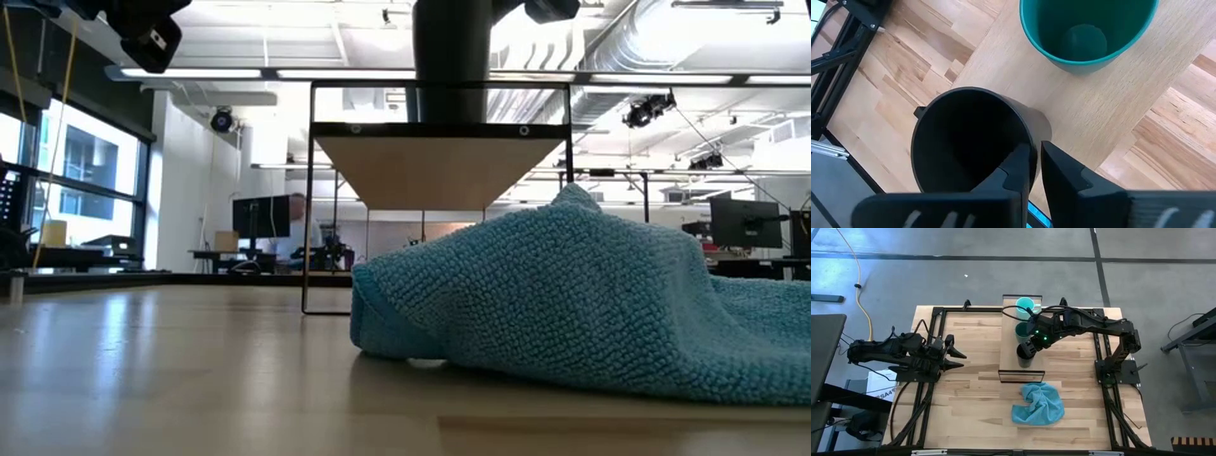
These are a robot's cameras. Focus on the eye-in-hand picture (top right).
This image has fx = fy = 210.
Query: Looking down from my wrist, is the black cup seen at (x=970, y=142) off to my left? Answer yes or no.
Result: yes
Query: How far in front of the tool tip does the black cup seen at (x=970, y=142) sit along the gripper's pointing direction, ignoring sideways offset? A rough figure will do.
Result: around 6cm
